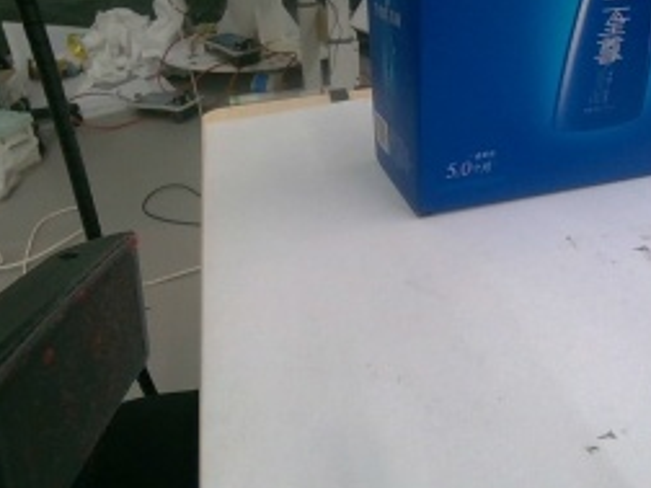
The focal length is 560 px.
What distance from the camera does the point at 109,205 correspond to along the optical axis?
204.2cm

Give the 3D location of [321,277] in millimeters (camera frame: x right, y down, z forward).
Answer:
(-2, 20, 350)

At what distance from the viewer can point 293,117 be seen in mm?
584

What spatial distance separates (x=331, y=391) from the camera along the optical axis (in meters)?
0.27

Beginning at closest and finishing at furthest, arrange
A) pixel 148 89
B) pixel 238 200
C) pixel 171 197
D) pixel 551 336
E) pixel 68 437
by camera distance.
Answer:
pixel 68 437
pixel 551 336
pixel 238 200
pixel 171 197
pixel 148 89

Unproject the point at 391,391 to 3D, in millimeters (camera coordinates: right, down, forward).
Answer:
(32, 70, 269)

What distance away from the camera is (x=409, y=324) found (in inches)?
12.00

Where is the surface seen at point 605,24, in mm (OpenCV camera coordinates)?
(173, -135, 329)

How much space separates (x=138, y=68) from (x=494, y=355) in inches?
132.53

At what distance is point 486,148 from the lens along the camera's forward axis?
0.37m

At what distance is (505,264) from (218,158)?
29.0cm

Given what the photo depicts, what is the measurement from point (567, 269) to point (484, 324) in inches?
2.76

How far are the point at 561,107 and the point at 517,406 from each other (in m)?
0.21

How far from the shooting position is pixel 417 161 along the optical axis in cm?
36.8

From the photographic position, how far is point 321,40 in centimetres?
246.6

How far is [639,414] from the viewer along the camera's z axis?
0.790 ft

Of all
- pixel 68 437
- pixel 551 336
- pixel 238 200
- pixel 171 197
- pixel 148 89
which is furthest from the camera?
pixel 148 89

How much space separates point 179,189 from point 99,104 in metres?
1.29

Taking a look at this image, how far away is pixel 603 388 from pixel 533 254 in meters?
0.11

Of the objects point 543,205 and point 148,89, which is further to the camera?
point 148,89

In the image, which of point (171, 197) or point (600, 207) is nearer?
point (600, 207)

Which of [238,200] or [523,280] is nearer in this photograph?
[523,280]

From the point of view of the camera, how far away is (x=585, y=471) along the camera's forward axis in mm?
225
